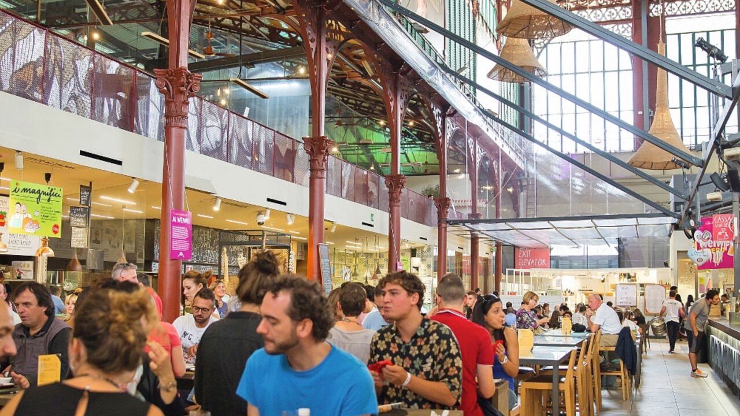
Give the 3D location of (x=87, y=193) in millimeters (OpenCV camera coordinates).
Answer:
(-4368, -228, 12719)

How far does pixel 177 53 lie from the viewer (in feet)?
37.0

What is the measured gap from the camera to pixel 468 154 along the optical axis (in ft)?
88.7

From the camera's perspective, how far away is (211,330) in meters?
3.74

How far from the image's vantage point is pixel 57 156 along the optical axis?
1029cm

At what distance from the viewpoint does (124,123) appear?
38.2 feet

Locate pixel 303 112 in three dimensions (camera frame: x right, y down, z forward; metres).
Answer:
(-1.76, -2.54, 21.92)

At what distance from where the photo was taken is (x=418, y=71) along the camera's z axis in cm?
1803

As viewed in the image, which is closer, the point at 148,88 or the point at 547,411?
the point at 547,411

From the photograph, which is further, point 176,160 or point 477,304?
point 176,160

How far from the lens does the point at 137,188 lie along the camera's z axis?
1340 centimetres

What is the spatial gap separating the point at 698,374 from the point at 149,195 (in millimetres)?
10458

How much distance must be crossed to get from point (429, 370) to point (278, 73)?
728 inches

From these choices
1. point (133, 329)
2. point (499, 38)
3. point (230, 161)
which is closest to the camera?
point (133, 329)

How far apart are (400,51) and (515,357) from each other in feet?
36.5

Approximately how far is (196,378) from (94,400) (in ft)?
5.15

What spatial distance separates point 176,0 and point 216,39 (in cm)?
956

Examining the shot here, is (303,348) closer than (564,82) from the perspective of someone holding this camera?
Yes

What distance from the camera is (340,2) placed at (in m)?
15.7

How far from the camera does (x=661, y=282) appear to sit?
30.9 meters

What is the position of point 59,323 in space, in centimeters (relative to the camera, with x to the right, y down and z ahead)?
(-195, 72, 516)

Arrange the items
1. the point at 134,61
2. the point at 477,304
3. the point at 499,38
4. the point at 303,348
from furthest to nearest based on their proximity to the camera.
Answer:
the point at 499,38
the point at 134,61
the point at 477,304
the point at 303,348

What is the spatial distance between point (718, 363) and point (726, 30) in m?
26.4
